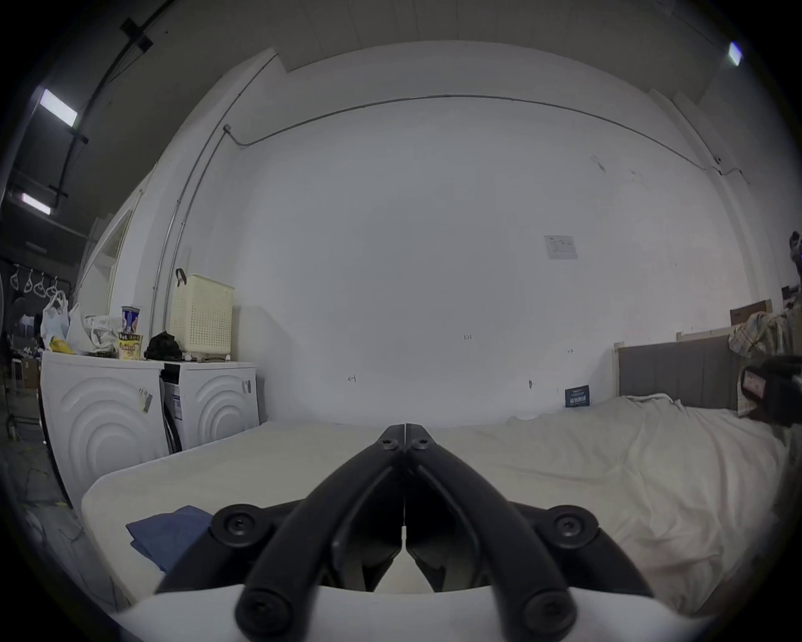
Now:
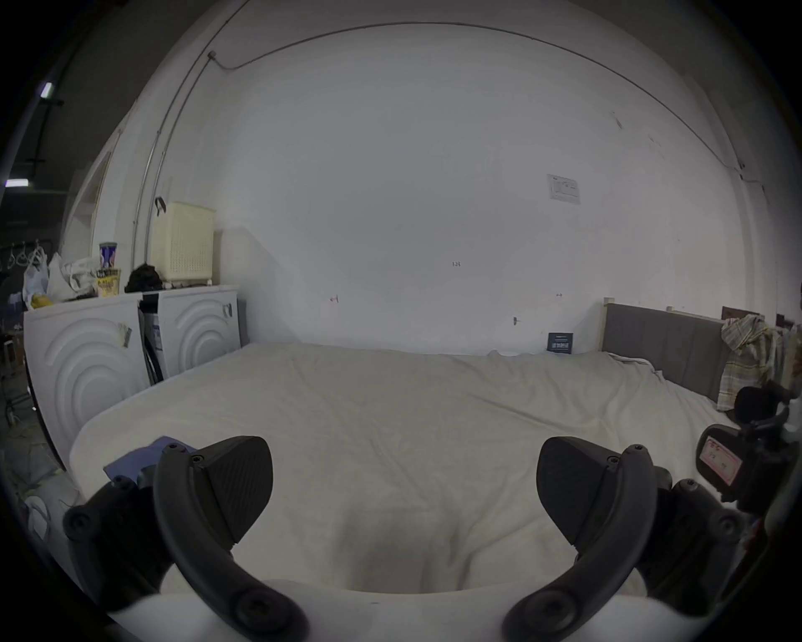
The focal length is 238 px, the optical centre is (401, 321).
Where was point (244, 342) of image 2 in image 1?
[262, 419]
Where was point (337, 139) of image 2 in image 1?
[346, 222]
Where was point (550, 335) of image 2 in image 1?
[567, 391]
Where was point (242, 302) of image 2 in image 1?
[260, 380]
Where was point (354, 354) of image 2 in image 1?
[374, 432]
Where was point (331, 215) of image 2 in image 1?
[345, 297]
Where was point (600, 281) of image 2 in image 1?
[607, 329]
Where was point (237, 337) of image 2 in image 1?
[256, 414]
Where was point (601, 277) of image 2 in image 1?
[608, 324]
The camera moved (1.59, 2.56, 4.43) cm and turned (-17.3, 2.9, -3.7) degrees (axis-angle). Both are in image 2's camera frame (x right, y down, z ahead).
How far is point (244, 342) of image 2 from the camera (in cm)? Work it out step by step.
Match in image 1: (262, 419)
Lens distortion: too large to triangulate
Depth ≈ 137.2 cm
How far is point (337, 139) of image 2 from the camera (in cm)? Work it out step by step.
Match in image 1: (346, 222)
Lens distortion: too large to triangulate
Depth ≈ 112.5 cm
